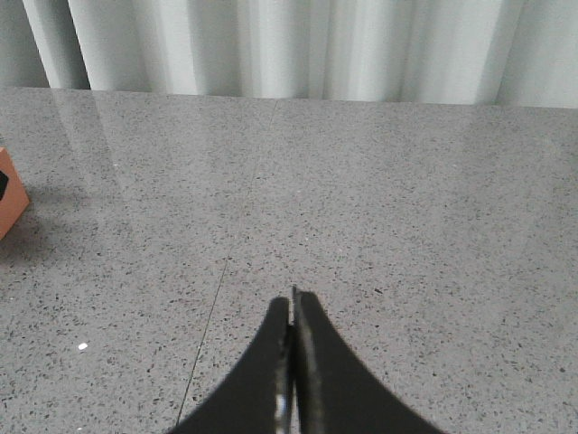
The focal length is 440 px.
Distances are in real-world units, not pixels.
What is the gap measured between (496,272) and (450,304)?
0.188ft

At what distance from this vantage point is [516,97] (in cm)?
64.9

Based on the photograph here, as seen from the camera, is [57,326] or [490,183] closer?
[57,326]

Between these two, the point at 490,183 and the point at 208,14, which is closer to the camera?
the point at 490,183

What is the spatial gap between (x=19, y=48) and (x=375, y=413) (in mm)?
774

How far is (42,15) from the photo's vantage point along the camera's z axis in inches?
24.01

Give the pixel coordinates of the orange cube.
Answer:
(9, 204)

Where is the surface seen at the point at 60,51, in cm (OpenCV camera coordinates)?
(-32.5, -22.3, 64.5)

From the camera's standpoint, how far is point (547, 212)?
0.425 metres

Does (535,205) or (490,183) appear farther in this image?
(490,183)

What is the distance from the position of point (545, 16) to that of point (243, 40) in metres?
0.398

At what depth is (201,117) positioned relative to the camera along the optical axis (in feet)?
1.928

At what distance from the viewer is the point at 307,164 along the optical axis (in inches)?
19.46

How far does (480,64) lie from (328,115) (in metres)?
0.211

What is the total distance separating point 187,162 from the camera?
49.5 centimetres

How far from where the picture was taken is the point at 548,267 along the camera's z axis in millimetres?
365

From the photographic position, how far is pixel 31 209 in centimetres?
42.6

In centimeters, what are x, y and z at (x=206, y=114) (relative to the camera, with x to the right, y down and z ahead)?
(-10.7, -12.3, 59.5)
